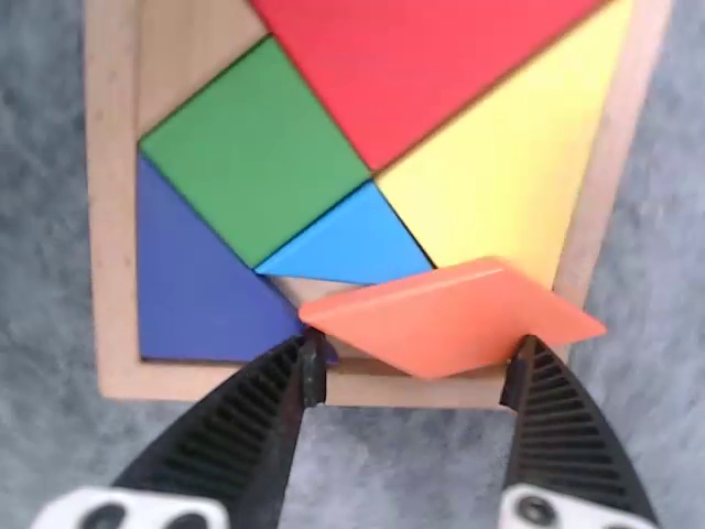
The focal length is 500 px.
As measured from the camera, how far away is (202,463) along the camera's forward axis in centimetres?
8.3

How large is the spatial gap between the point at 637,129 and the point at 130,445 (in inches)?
6.23

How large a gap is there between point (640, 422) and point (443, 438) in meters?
0.063

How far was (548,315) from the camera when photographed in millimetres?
118

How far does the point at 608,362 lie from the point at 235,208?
0.115 m

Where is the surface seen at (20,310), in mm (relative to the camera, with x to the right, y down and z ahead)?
(-84, 11, 121)

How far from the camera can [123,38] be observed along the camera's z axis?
97 mm

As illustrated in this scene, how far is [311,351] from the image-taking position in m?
0.115

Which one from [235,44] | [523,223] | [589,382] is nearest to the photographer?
[235,44]

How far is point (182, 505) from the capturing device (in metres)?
0.072

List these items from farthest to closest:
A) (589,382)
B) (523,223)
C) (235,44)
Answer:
(589,382)
(523,223)
(235,44)

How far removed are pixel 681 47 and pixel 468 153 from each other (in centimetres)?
6.2

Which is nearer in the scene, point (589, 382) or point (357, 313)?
point (357, 313)

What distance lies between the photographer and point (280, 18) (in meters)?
0.099

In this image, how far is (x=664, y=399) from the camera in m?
0.154

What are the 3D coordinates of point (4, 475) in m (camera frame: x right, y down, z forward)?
(-0.098, 0.058, 0.135)

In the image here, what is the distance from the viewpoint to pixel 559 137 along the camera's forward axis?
115 mm

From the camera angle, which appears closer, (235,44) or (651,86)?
(235,44)

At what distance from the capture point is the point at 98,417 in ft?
0.437

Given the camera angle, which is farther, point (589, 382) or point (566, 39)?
point (589, 382)

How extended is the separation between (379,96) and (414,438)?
0.097 meters

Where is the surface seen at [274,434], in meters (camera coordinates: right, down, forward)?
(-0.016, 0.031, 0.092)

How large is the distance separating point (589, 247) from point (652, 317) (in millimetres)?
38
